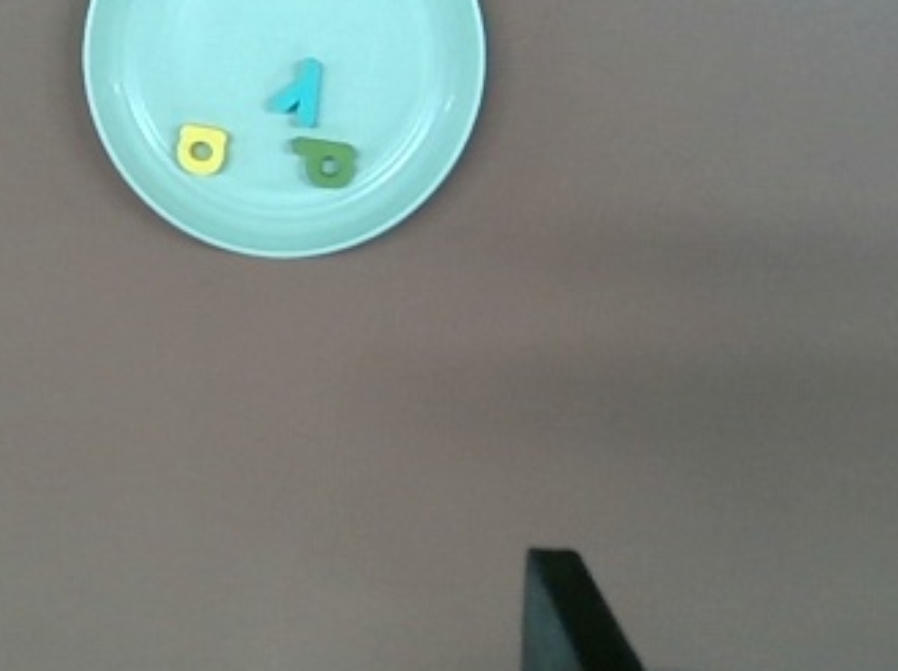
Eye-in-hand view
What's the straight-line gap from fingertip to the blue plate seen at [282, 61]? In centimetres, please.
40
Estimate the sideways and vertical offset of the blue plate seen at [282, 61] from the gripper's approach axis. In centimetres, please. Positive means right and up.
1, 8
